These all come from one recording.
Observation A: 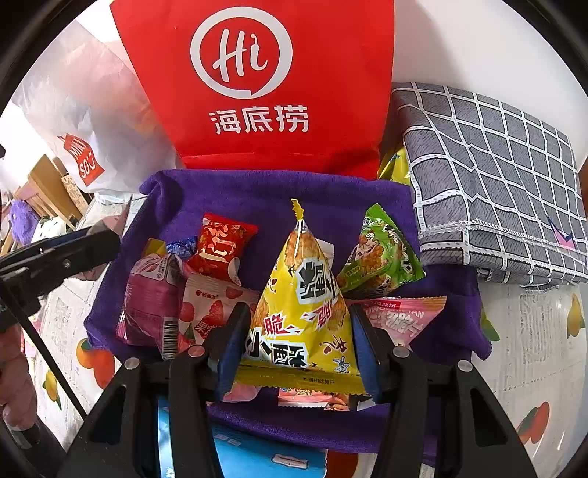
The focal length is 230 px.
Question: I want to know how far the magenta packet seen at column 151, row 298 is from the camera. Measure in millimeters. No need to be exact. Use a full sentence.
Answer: The magenta packet seen at column 151, row 298 appears at a camera distance of 123 millimetres.

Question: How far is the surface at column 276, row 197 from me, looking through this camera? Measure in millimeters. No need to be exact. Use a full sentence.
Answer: The surface at column 276, row 197 has a depth from the camera of 226 millimetres.

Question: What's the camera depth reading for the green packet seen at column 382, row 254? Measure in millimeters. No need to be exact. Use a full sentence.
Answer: The distance from the camera to the green packet seen at column 382, row 254 is 136 millimetres.

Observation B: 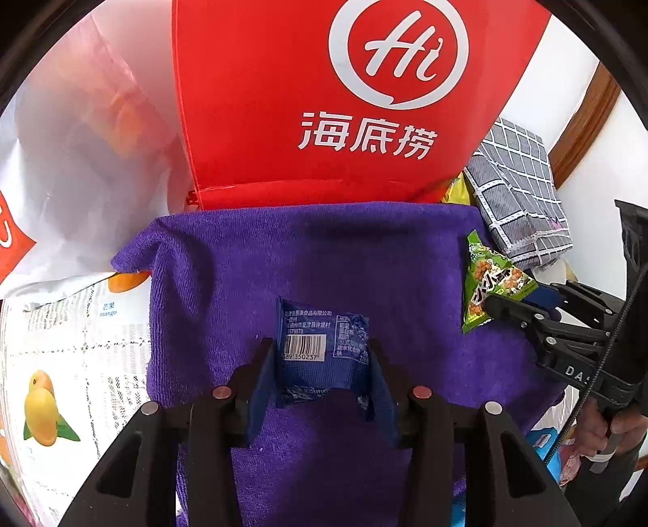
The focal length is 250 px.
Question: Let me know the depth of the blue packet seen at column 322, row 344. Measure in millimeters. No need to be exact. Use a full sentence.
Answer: The z-distance from the camera to the blue packet seen at column 322, row 344 is 105 millimetres.

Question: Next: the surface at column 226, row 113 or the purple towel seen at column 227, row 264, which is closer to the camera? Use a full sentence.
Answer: Between the surface at column 226, row 113 and the purple towel seen at column 227, row 264, the one more in the foreground is the surface at column 226, row 113.

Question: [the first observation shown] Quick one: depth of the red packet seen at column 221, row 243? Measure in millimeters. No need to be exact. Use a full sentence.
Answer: The red packet seen at column 221, row 243 appears at a camera distance of 184 millimetres.

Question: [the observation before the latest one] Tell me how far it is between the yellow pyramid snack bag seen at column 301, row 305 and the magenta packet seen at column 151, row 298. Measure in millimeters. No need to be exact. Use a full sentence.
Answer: The distance from the yellow pyramid snack bag seen at column 301, row 305 to the magenta packet seen at column 151, row 298 is 106 millimetres.

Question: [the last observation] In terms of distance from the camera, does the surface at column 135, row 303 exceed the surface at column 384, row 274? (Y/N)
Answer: N

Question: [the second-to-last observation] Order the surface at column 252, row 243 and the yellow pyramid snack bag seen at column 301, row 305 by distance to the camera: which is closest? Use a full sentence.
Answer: The surface at column 252, row 243 and the yellow pyramid snack bag seen at column 301, row 305 differ in depth, and the closer of them is the yellow pyramid snack bag seen at column 301, row 305.

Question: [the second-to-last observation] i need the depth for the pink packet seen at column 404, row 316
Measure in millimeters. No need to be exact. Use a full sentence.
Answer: The pink packet seen at column 404, row 316 appears at a camera distance of 114 millimetres.

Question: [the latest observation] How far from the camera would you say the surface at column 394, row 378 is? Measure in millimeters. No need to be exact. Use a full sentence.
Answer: Measured from the camera, the surface at column 394, row 378 is 80 millimetres away.

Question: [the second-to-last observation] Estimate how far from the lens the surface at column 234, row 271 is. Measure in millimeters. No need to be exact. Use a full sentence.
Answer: Along the camera's viewing axis, the surface at column 234, row 271 is 180 millimetres out.

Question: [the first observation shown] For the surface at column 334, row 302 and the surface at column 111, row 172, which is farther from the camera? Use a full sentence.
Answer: Out of the surface at column 334, row 302 and the surface at column 111, row 172, the one further from the camera is the surface at column 111, row 172.

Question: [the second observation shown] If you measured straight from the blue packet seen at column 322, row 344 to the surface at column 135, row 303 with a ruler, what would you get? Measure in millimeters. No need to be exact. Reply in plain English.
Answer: Straight-line distance, the blue packet seen at column 322, row 344 to the surface at column 135, row 303: 142 millimetres.

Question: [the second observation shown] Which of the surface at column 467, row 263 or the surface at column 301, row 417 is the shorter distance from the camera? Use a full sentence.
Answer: Of the surface at column 467, row 263 and the surface at column 301, row 417, the one in front from the camera's view is the surface at column 301, row 417.

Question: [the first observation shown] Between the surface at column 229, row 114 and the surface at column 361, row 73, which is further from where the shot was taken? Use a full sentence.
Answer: Ranking the surface at column 361, row 73 and the surface at column 229, row 114 by depth, the farther comes out as the surface at column 229, row 114.

